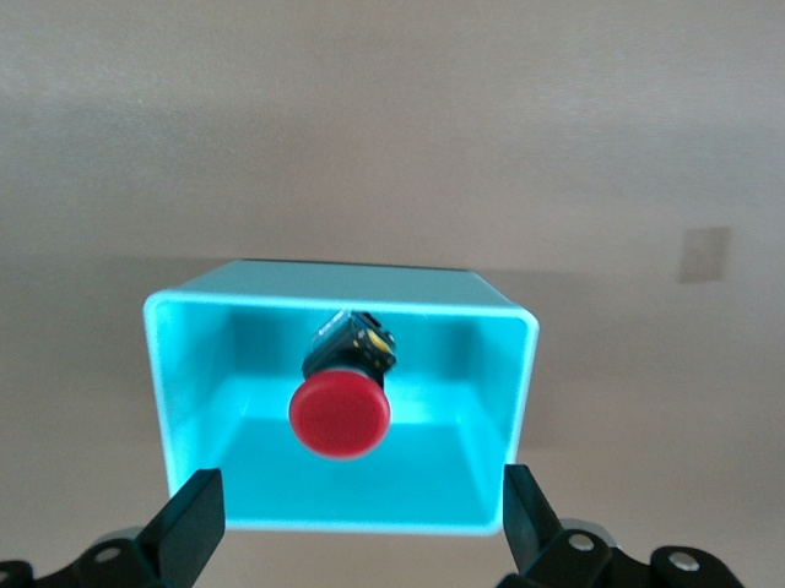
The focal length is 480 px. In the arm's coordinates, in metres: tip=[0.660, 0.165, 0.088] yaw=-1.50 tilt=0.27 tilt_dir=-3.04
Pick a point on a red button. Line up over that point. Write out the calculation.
Red button: pixel (339, 409)
Spot straight below the gripper: (368, 446)
Gap right in the image: about -0.011 m
Gap up in the image: about 0.017 m
Image right, in the arm's axes = (cos(yaw), sin(yaw)) = (cos(-1.50), sin(-1.50)) = (0.071, -0.997)
Image up, in the arm's axes = (-sin(yaw), cos(yaw)) = (0.997, 0.071)
Move = gap right * image right + gap up * image up = -0.011 * (0.071, -0.997) + 0.017 * (0.997, 0.071) = (0.016, 0.012) m
Target = tip + move = (0.660, 0.165) + (0.016, 0.012) = (0.676, 0.177) m
Length of the move = sqrt(0.016^2 + 0.012^2) = 0.02000 m
Lined up to begin with (within 0.02 m)? 0.02000 >= 0.02, so no
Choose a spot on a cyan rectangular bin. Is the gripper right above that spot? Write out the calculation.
Cyan rectangular bin: pixel (229, 333)
Spot straight below the gripper: (368, 446)
Gap right in the image: about -0.075 m
Gap up in the image: about 0.014 m
Image right, in the arm's axes = (cos(yaw), sin(yaw)) = (cos(-1.50), sin(-1.50)) = (0.071, -0.997)
Image up, in the arm's axes = (-sin(yaw), cos(yaw)) = (0.997, 0.071)
Move = gap right * image right + gap up * image up = -0.075 * (0.071, -0.997) + 0.014 * (0.997, 0.071) = (0.009, 0.076) m
Target = tip + move = (0.660, 0.165) + (0.009, 0.076) = (0.669, 0.241) m
Length of the move = sqrt(0.009^2 + 0.076^2) = 0.077 m
Lined up (within 0.02 m)? 0.077 >= 0.02, so no
